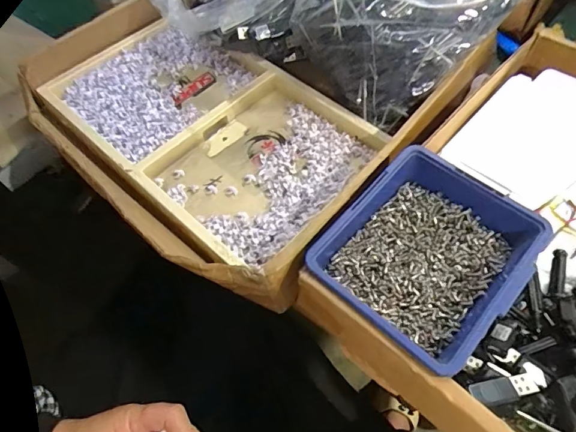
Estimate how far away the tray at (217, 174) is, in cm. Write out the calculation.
Opposite edges: (119, 41), (322, 211)
Actual size ≈ 27.2 cm
Apparent size = sqrt((322 - 119)^2 + (211 - 41)^2) = 265 px
Focal length ≈ 410 px
Depth = focal length * actual size / apparent size = 410 * 27.2 / 265 = 42.1 cm
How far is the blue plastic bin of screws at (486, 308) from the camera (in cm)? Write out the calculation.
Opposite edges: (361, 195), (507, 311)
Actual size ≈ 14.0 cm
Apparent size = sqrt((507 - 361)^2 + (311 - 195)^2) = 186 px
Depth = focal length * actual size / apparent size = 410 * 14.0 / 186 = 30.9 cm
